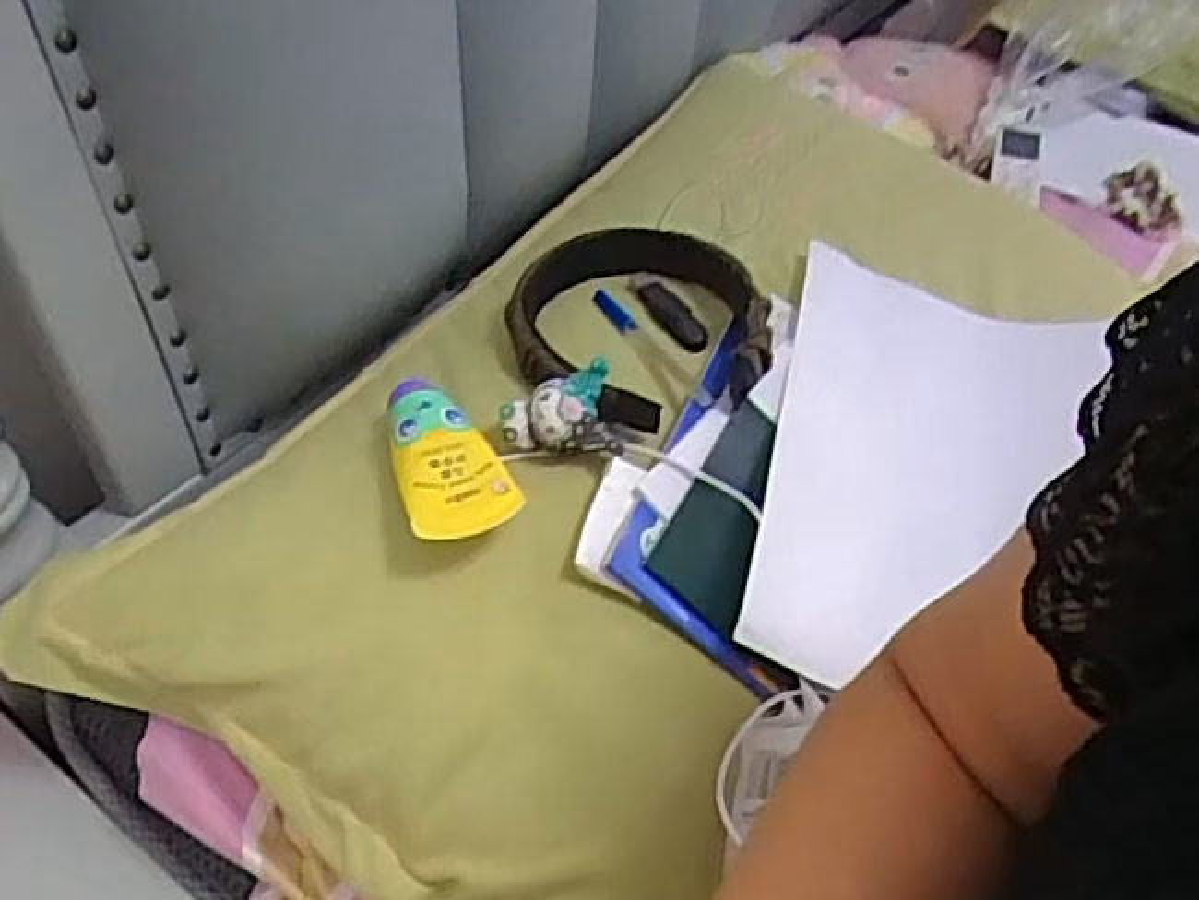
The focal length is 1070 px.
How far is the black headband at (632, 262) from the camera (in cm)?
61.9
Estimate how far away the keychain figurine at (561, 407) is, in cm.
55.4
